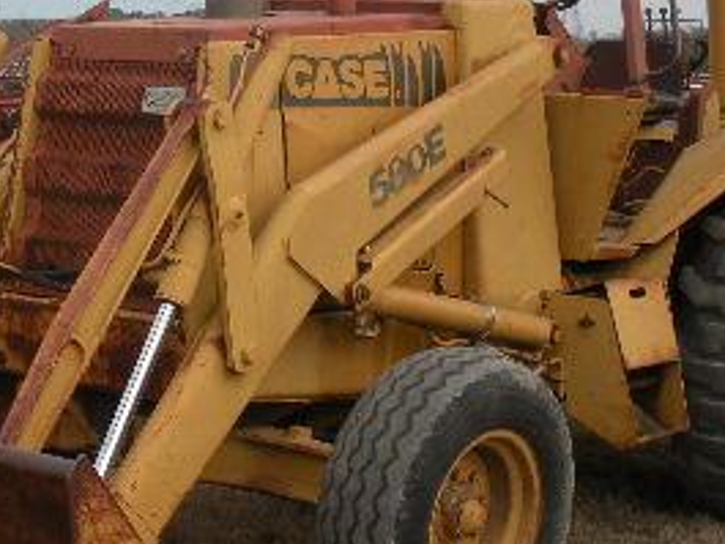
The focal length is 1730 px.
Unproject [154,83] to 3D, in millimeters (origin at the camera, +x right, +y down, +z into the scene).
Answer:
(-607, -552, 5017)

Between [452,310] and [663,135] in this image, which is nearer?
[452,310]

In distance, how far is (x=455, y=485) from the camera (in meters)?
4.70

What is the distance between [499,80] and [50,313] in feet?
5.07

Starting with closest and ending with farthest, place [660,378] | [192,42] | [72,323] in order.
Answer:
[72,323] < [192,42] < [660,378]

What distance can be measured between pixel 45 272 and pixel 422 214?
1.15 meters

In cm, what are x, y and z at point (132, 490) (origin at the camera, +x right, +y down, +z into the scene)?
(-55, 52, 410)

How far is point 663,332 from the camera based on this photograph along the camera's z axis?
574 cm

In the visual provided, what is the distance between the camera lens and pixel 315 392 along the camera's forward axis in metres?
5.08

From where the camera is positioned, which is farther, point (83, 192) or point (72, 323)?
point (83, 192)

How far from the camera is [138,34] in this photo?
5085 millimetres

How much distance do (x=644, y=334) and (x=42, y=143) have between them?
6.60 feet

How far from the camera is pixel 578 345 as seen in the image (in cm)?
562

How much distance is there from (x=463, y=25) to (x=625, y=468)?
7.28ft

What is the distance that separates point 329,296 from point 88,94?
1.04 meters

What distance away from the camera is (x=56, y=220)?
5.20 meters

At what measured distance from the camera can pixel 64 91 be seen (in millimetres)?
5225

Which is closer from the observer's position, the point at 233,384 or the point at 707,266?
the point at 233,384

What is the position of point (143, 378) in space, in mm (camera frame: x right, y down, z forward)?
(-540, 264, 4257)

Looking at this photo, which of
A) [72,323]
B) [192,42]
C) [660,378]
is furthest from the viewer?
[660,378]

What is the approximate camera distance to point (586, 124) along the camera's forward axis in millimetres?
5662

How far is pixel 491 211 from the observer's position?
539 centimetres

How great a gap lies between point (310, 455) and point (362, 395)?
24cm
